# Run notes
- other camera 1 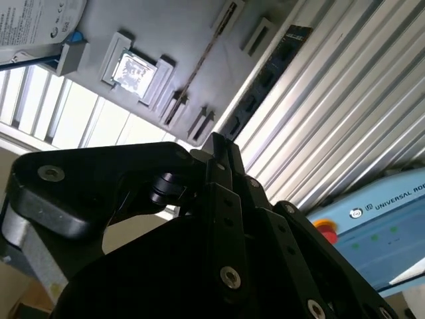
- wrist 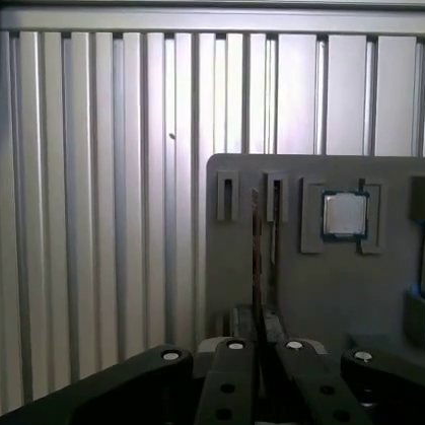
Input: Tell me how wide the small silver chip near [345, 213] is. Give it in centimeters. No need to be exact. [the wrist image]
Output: 3cm.
